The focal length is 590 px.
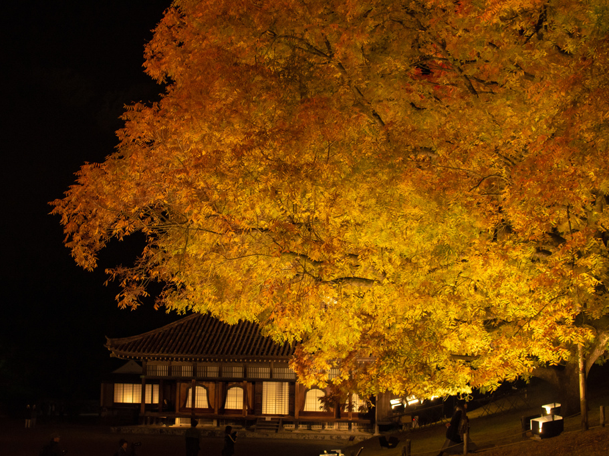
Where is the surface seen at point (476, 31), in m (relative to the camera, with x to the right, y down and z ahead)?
(2.81, -3.22, 9.76)

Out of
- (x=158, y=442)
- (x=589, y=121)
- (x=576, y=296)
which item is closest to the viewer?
(x=589, y=121)

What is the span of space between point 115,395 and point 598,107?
32.0 m

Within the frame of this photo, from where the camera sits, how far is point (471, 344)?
30.6 feet

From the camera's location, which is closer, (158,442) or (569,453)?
(569,453)

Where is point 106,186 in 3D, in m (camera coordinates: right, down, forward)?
(-3.80, -0.80, 11.30)

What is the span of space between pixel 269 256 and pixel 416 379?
329 cm

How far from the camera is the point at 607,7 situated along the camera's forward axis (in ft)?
25.7

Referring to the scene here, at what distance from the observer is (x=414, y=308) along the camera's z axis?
959 cm

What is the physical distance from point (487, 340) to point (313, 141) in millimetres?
4186

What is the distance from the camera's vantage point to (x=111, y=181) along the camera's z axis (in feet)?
37.6

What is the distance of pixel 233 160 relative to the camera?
9.98m

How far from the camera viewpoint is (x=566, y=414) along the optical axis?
15.2m

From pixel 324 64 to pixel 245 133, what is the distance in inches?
75.5

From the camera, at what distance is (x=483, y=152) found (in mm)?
9283

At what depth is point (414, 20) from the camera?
10.6 metres

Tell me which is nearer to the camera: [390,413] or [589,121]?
[589,121]

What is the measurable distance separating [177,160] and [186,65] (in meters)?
2.09

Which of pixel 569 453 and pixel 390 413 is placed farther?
pixel 390 413

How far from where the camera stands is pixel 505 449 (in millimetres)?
12077

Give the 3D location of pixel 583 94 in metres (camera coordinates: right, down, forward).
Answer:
(3.54, -1.70, 7.60)

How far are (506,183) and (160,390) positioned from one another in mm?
23595

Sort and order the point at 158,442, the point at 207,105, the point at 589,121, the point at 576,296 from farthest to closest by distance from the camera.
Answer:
1. the point at 158,442
2. the point at 207,105
3. the point at 576,296
4. the point at 589,121
